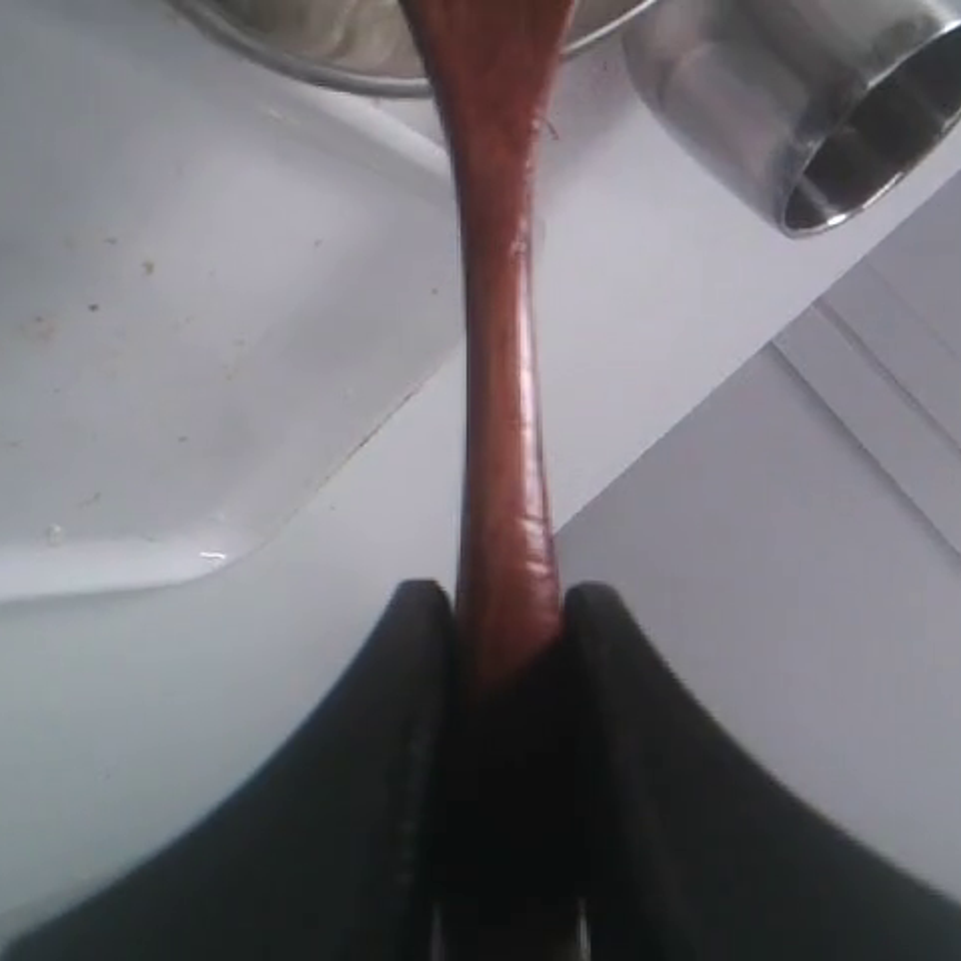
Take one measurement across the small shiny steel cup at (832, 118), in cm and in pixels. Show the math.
Physical span ≈ 8.2 cm
Edge pixels: (659, 118), (959, 118)
Span in the image = 959 - 659 = 300 px
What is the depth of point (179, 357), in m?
0.284
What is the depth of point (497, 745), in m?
0.102
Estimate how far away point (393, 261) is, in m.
0.312
